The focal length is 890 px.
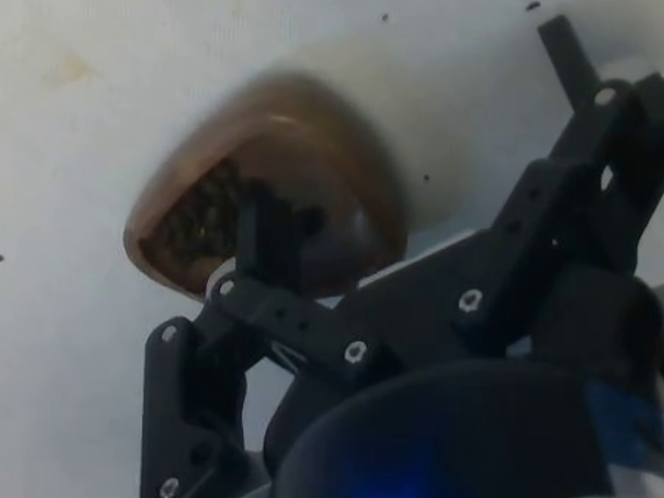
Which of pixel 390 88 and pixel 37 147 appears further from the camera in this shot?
pixel 37 147

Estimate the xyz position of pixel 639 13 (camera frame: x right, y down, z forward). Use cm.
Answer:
(8.3, -6.4, 24.5)

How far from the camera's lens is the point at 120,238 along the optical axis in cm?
32.0

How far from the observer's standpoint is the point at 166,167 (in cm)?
27.4

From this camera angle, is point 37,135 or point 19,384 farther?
point 19,384

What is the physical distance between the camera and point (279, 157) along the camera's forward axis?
0.283 meters

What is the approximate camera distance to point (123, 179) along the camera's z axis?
301 millimetres

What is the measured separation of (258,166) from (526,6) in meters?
0.095

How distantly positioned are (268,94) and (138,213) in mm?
59

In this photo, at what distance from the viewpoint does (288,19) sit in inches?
10.10

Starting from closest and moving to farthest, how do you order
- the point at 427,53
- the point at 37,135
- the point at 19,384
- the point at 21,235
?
the point at 427,53
the point at 37,135
the point at 21,235
the point at 19,384

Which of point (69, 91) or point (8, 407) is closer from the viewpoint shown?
point (69, 91)

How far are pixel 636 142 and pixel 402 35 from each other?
0.093 m

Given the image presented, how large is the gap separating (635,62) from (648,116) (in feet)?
0.262

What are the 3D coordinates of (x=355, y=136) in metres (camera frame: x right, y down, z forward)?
(0.007, -0.033, 0.263)

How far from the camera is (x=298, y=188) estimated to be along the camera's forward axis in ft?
0.954

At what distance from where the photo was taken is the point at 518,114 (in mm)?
270

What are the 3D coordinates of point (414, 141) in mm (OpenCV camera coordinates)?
(26, -34, 279)

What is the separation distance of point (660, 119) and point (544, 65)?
8.2 cm

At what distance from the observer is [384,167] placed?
286 mm

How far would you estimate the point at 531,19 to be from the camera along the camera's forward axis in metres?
0.249

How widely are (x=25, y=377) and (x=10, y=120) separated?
0.441ft

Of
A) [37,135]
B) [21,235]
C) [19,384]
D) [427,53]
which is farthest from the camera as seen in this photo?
[19,384]
